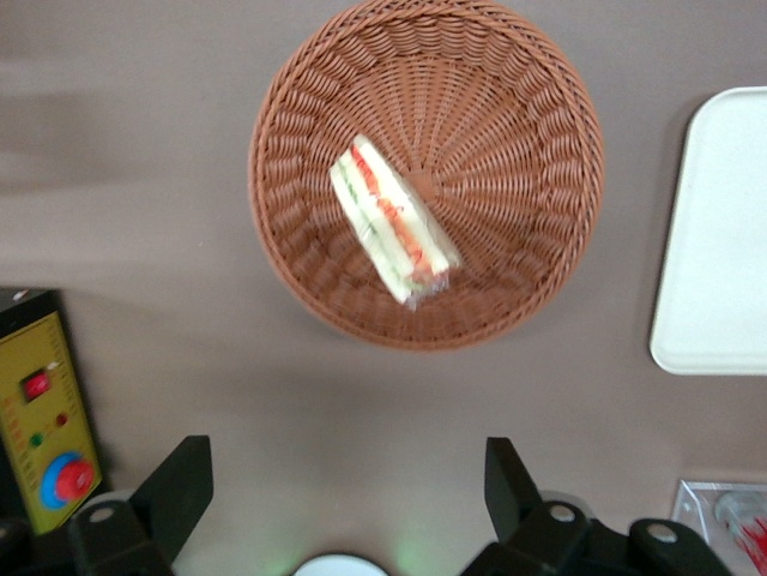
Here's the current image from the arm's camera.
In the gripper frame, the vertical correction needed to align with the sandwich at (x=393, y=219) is 7.6 cm up.
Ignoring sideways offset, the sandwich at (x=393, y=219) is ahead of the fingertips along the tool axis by 21.1 cm.
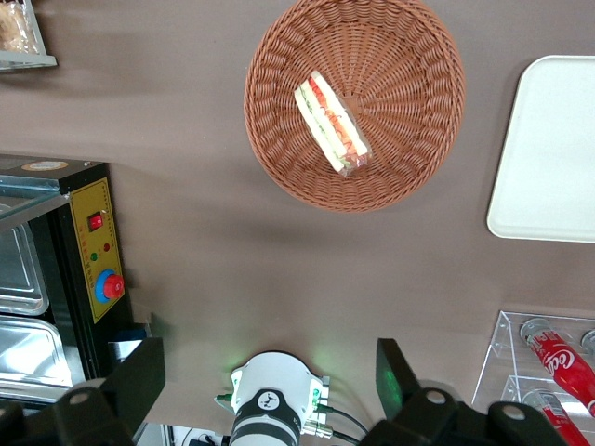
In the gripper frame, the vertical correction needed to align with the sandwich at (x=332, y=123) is 13.4 cm up.
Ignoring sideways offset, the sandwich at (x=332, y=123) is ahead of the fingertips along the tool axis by 32.2 cm.
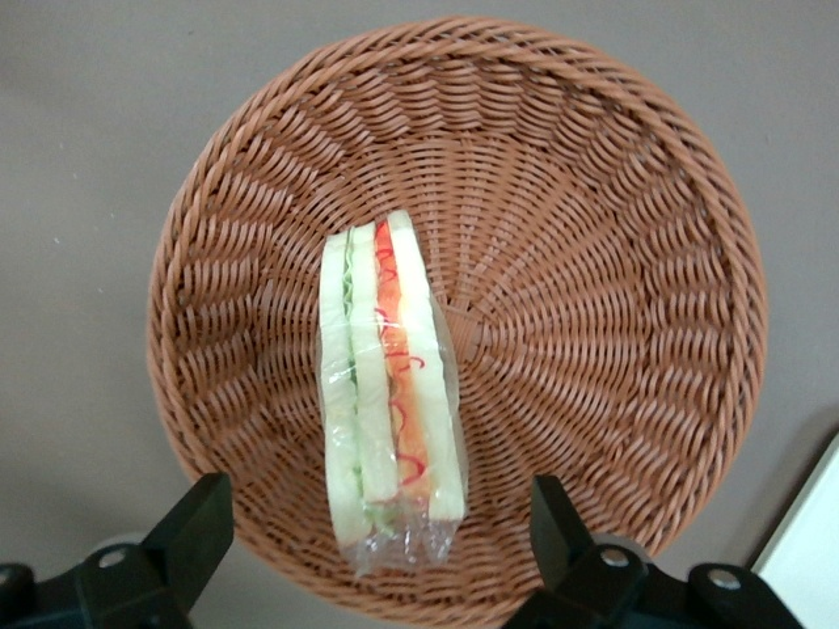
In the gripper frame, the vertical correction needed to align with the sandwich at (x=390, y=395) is 1.7 cm up.
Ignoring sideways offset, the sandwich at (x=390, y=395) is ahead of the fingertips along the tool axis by 4.0 cm.
